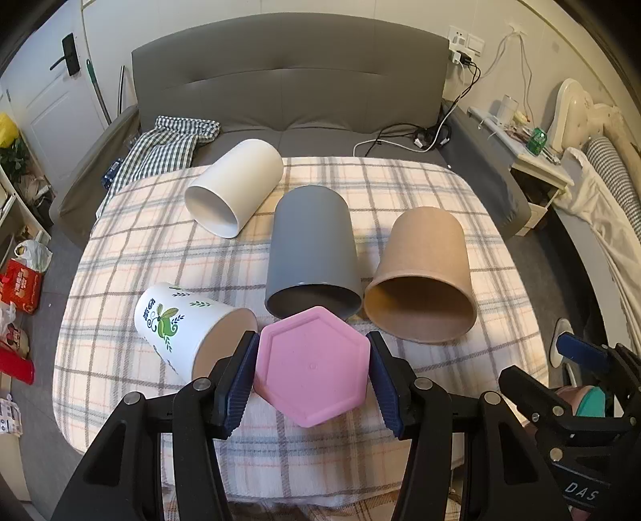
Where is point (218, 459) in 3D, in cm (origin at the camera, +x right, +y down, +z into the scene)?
(-7.2, 14.4, 14.2)

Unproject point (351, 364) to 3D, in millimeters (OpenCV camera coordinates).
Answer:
(17, 37, 96)

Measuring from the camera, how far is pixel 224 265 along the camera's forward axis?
0.234 metres

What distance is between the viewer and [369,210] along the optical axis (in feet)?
0.917

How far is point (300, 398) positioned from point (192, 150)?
2.523 ft

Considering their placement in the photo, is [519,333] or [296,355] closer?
[296,355]

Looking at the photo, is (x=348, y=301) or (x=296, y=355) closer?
(x=296, y=355)

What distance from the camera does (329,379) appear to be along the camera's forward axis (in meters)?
0.093

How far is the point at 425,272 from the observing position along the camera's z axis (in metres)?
0.137

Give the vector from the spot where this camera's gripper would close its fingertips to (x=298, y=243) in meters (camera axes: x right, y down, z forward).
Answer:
(-0.009, -0.056, 0.038)

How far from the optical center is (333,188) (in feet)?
0.975

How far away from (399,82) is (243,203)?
800 millimetres

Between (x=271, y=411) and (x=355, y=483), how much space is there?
0.292 ft

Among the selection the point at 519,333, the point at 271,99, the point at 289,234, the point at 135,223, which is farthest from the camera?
the point at 271,99

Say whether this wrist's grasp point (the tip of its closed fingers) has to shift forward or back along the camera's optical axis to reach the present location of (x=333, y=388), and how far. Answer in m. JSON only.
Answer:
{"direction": "back", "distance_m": 0.040}

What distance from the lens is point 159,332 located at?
138 millimetres

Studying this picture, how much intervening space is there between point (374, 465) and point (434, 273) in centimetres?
14.9

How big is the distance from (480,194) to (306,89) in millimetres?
645

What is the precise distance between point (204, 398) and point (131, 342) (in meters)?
0.184

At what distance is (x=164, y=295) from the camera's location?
6.07 inches

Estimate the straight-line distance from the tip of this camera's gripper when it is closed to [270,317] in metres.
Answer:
0.086

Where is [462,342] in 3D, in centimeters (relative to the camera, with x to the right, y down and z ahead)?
(14.4, 6.5, 19.8)

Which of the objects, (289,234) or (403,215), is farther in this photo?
(403,215)

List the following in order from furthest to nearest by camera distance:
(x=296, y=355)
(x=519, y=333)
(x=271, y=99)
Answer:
(x=271, y=99) → (x=519, y=333) → (x=296, y=355)

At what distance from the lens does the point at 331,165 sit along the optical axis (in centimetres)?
32.3

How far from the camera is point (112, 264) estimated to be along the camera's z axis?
0.229m

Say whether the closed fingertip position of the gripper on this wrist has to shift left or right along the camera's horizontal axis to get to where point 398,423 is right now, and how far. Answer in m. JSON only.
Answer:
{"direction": "right", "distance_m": 0.027}
